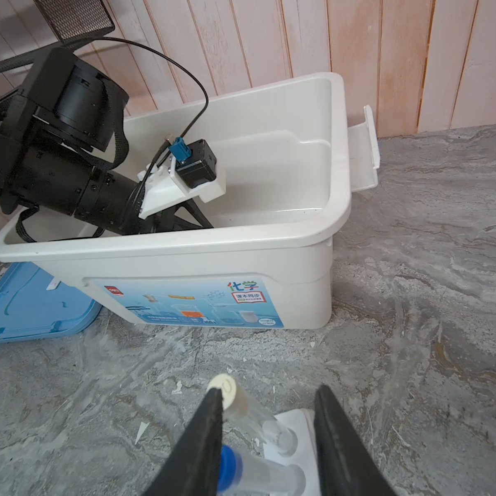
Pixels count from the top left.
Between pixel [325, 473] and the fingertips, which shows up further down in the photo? Pixel [325, 473] is further down in the photo.
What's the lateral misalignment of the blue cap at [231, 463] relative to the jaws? About 0.3 inches left, I think.
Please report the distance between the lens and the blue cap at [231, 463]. The blue cap at [231, 463] sits about 2.5 inches away.
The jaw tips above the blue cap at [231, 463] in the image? Yes.
